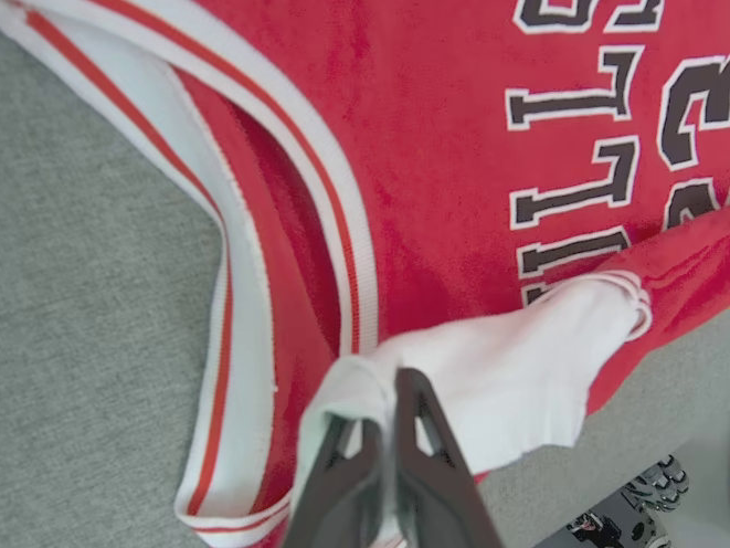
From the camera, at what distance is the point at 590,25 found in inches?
7.55

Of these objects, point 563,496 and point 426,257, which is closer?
point 426,257

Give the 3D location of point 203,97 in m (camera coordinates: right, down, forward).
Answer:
(-0.040, -0.043, 0.137)

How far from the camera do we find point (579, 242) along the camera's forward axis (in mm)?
202

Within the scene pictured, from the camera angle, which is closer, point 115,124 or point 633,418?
point 115,124

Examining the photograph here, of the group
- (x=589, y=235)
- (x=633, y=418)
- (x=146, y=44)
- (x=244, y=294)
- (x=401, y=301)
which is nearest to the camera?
(x=146, y=44)

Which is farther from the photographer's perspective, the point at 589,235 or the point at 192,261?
the point at 589,235

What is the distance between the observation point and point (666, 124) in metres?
0.213

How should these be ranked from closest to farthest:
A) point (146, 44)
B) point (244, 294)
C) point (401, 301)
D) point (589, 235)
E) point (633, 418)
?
1. point (146, 44)
2. point (244, 294)
3. point (401, 301)
4. point (589, 235)
5. point (633, 418)

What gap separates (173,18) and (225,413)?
10.1 cm

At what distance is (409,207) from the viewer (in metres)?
0.171

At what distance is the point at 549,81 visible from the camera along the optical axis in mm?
188

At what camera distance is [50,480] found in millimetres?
138

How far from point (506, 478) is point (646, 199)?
0.403 feet

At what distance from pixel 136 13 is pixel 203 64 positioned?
0.057 ft

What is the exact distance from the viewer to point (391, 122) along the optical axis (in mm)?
166

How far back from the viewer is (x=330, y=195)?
15.5cm

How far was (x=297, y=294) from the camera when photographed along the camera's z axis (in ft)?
0.506

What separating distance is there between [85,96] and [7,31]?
0.066 ft

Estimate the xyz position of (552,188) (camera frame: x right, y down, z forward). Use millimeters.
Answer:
(66, -30, 194)

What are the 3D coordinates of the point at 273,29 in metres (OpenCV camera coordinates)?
(-0.024, -0.064, 0.146)

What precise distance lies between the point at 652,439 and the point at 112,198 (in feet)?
0.797

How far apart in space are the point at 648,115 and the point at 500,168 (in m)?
0.072
